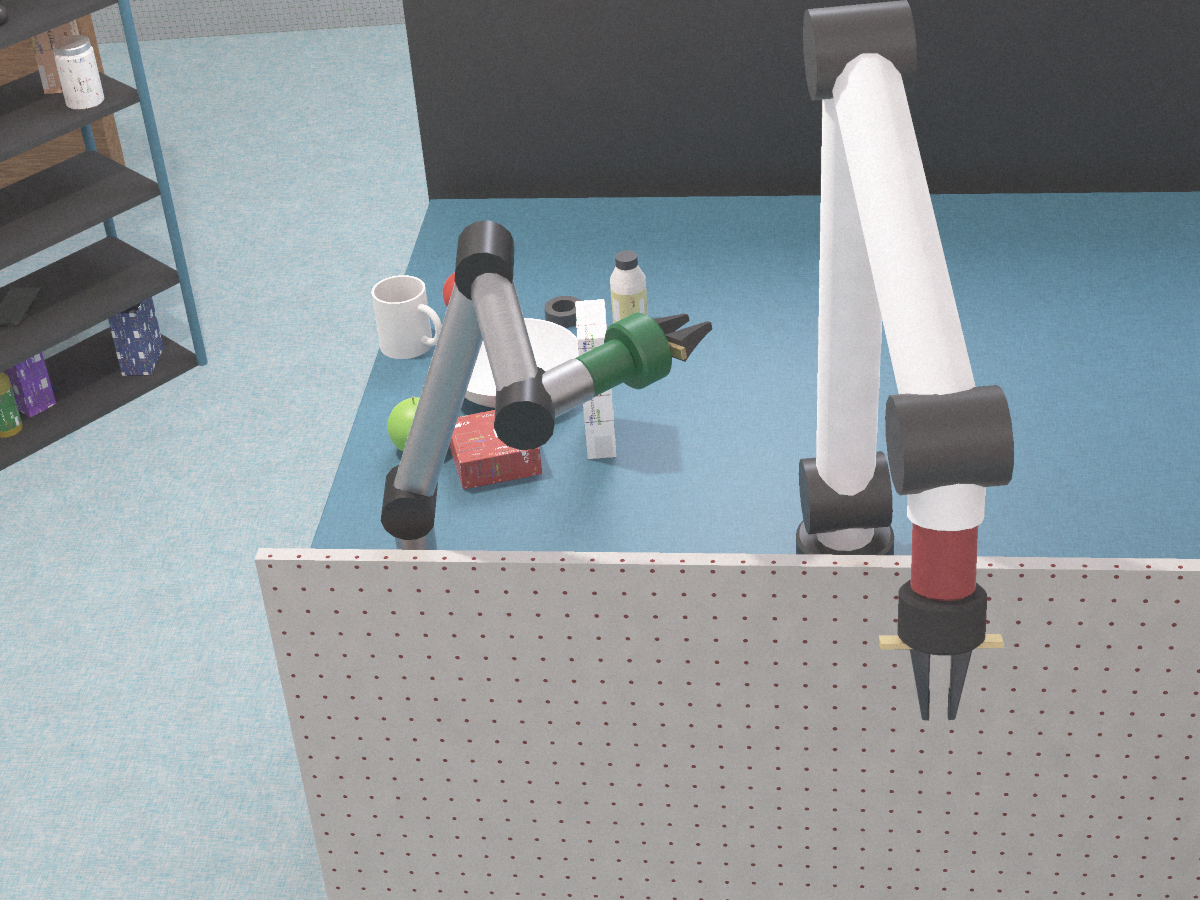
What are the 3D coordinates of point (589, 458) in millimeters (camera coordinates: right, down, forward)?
(-13, 11, 2523)

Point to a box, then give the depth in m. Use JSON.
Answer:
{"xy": [602, 403], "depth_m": 2.475}

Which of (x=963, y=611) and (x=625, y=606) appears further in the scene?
(x=625, y=606)

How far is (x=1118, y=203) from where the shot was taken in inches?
115.96

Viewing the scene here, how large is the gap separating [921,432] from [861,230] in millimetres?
374

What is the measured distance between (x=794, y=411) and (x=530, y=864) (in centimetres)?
65.5

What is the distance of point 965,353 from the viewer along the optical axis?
5.698ft

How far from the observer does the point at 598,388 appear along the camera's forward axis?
2.04 m

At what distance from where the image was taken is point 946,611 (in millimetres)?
1735

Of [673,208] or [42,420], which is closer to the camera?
[673,208]

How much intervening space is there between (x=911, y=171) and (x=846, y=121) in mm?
84

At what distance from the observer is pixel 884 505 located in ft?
7.36

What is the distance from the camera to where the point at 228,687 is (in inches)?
137.87

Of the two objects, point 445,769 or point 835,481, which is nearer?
point 835,481

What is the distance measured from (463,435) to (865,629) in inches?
23.42

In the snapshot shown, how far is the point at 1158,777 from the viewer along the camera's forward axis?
2.28 metres

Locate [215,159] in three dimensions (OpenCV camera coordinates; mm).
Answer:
(-971, -734, 5118)

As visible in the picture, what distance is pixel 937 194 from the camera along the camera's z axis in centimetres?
300.3
